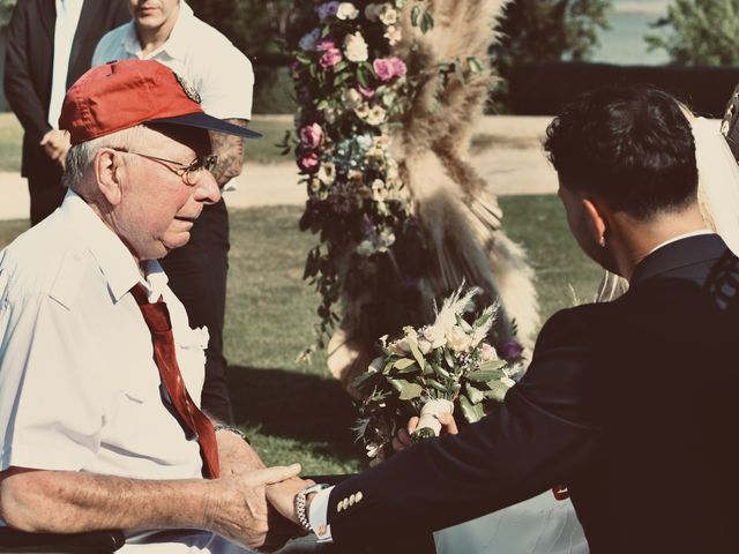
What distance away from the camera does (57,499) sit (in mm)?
2385

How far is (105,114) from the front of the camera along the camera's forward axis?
2.69 metres

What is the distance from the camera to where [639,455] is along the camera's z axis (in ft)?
6.61

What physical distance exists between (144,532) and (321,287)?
3453mm

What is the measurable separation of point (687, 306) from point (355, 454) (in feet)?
12.2

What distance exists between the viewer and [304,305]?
8984mm

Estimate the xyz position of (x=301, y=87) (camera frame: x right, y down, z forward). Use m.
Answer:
(-0.30, -0.84, 5.70)

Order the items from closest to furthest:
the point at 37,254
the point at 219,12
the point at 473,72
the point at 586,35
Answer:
the point at 37,254 < the point at 473,72 < the point at 219,12 < the point at 586,35

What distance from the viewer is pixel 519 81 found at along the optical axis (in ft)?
78.9

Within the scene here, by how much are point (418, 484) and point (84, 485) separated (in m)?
0.65

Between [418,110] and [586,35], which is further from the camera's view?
[586,35]

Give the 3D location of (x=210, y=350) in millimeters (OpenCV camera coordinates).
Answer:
(-615, 284, 4988)

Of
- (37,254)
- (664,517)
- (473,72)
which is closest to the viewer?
(664,517)

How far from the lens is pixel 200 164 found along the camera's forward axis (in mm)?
2848

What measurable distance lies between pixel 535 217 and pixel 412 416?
1065 cm

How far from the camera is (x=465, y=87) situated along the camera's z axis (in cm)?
582

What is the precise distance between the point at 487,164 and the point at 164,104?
1469cm

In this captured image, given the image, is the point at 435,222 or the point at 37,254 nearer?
the point at 37,254

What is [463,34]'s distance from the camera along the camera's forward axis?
19.1ft

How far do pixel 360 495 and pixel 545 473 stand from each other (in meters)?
0.37

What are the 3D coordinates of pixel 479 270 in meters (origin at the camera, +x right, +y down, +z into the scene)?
(0.50, -0.03, 5.87)

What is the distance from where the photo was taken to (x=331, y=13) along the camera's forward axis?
5531 mm

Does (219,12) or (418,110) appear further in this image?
(219,12)
